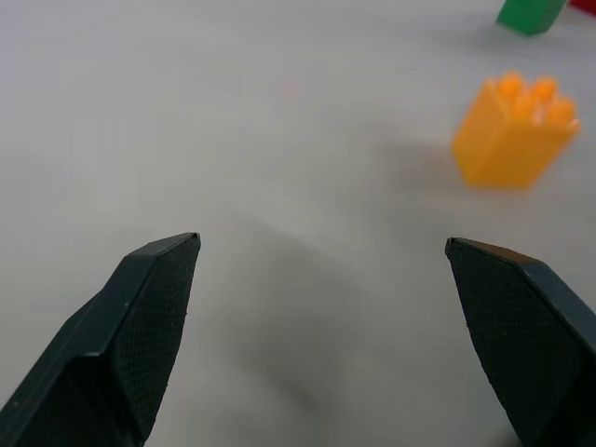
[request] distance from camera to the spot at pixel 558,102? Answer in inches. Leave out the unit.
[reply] 6.0
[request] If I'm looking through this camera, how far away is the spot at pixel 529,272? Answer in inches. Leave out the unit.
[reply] 2.8
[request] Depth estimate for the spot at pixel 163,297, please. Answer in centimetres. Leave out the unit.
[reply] 7.4
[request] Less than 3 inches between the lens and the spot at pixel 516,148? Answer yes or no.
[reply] No
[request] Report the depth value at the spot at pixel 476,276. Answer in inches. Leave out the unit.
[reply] 3.4
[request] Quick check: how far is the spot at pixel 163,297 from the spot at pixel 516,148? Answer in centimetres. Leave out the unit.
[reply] 15.4
